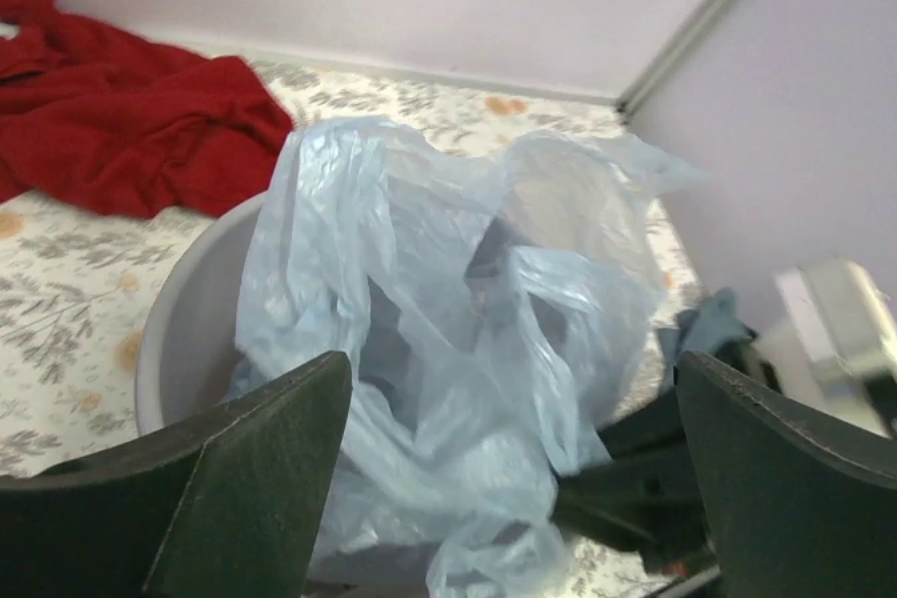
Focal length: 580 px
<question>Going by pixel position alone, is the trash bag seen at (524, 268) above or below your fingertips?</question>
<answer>Above</answer>
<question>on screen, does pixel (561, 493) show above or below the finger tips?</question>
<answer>Below</answer>
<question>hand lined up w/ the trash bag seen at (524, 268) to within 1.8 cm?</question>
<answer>No</answer>
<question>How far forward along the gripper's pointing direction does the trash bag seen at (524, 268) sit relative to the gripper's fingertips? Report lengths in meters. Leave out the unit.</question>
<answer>0.060</answer>
